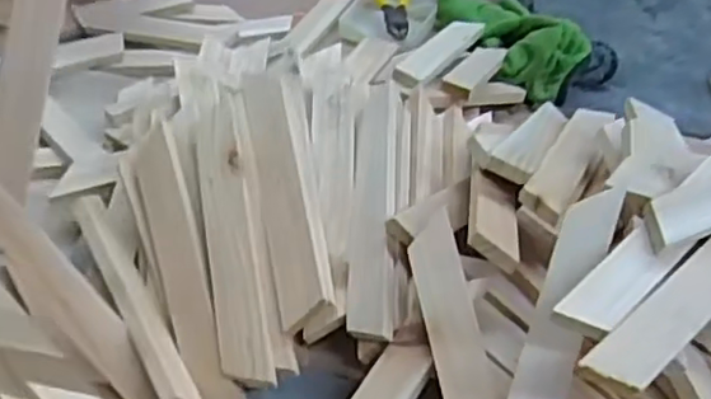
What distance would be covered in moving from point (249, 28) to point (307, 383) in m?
0.389

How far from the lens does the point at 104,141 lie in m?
0.613

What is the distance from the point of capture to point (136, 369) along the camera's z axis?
450 millimetres

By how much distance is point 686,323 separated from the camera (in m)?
0.367

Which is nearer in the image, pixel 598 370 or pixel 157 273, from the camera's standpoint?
pixel 598 370

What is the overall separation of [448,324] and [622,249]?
92 millimetres

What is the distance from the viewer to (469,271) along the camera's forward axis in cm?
46.4

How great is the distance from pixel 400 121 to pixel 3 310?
0.846ft

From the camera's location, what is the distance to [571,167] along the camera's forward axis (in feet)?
1.665

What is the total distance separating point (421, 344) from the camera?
42.6 centimetres

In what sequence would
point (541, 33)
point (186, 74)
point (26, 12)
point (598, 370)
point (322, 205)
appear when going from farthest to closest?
point (541, 33) → point (186, 74) → point (322, 205) → point (26, 12) → point (598, 370)

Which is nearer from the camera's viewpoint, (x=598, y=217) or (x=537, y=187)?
(x=598, y=217)

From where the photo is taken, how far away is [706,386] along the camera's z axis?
39.4cm

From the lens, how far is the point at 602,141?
1.673ft

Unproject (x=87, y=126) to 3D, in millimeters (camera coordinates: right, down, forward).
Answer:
(-200, -54, 638)

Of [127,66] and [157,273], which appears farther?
[127,66]

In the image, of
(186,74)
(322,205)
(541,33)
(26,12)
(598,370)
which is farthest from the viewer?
(541,33)

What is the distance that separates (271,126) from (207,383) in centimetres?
16.0

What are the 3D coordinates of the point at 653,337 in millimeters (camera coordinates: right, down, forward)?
(129, 60, 359)

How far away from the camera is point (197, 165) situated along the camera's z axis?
19.82 inches

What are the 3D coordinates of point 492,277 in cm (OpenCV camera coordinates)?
(7.5, 4.3, 45.4)

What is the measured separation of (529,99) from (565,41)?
5.7cm

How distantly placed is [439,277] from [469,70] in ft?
0.859
